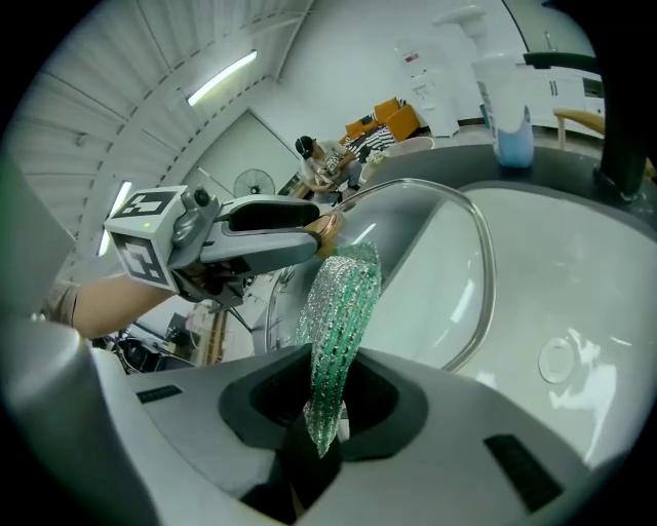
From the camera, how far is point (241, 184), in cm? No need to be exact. 240
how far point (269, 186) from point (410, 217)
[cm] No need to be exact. 323
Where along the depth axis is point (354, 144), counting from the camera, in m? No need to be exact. 2.36
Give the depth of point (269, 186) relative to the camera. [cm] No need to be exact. 271
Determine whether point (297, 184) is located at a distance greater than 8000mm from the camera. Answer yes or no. no
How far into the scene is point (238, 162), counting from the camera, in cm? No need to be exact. 275
